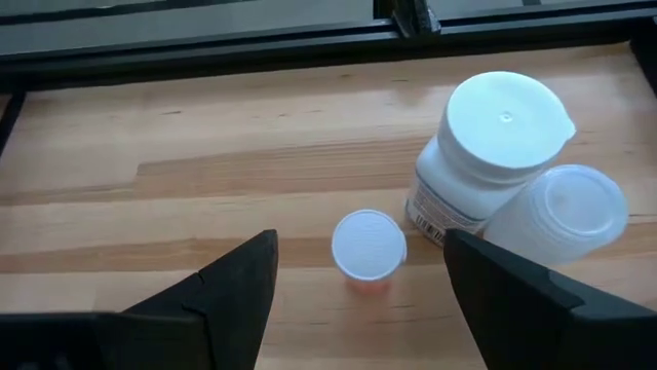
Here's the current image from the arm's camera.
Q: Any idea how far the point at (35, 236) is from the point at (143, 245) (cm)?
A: ~7.4 cm
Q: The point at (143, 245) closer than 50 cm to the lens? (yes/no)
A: Yes
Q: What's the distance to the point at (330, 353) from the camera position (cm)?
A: ~16.0 cm
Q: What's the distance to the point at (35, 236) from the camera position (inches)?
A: ~8.1 in
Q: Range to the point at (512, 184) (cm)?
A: ~11.2 cm
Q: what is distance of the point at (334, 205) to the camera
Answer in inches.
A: ~7.6 in
